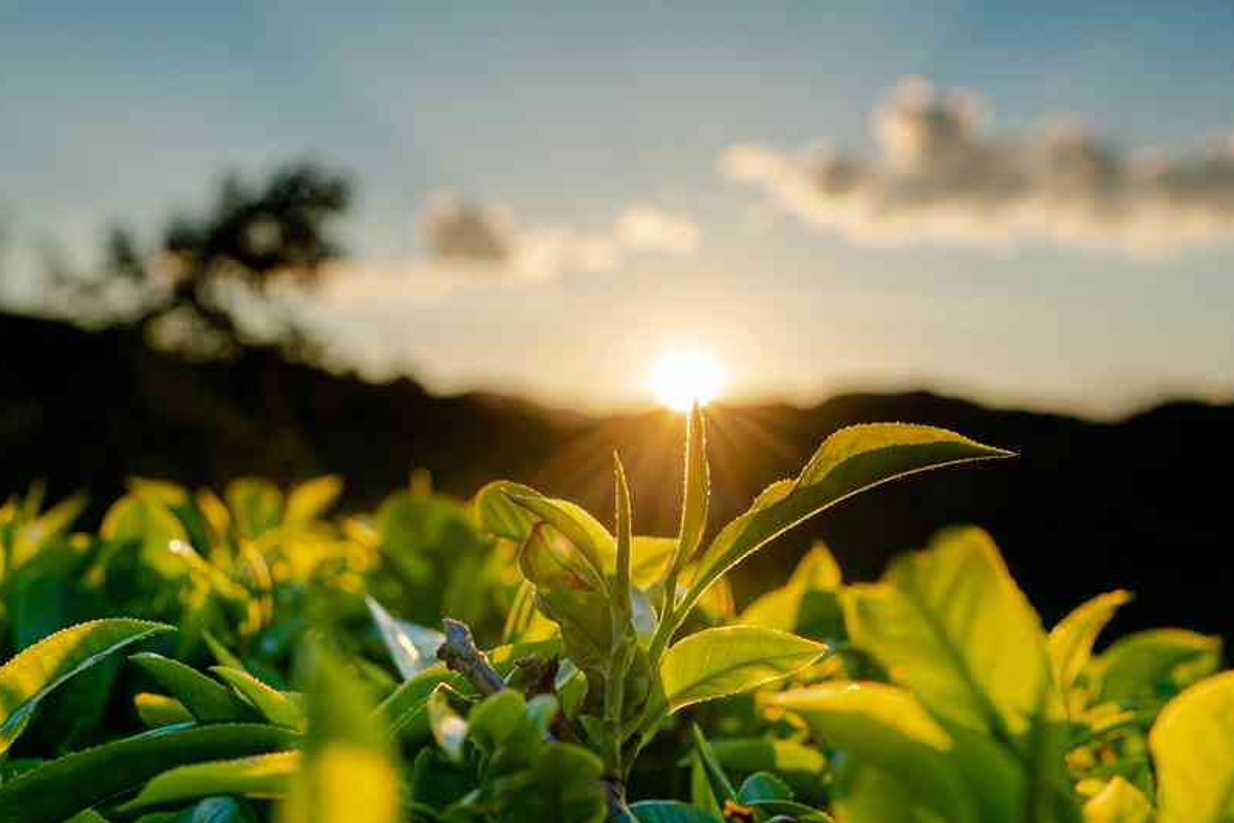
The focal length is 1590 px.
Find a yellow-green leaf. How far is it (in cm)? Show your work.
Pixel: (956, 635)
Opposite edges: (893, 566), (1035, 715)
Size in the image = √((1035 - 893)² + (715 - 566)²) = 206 px
Physical size ≈ 2.9 cm
Depth = focal length · physical size / size in the image = 1590 · 2.9 / 206 = 22.4 cm
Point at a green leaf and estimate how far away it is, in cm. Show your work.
Pixel: (831, 484)
Opposite edges: (679, 608), (942, 429)
Size in the image = √((942 - 679)² + (608 - 429)²) = 318 px
Physical size ≈ 5.4 cm
Depth = focal length · physical size / size in the image = 1590 · 5.4 / 318 = 27.0 cm
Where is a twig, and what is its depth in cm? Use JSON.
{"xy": [614, 792], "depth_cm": 25.8}
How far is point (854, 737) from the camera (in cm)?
22.3
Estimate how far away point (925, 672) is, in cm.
22.4
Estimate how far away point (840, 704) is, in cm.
22.4
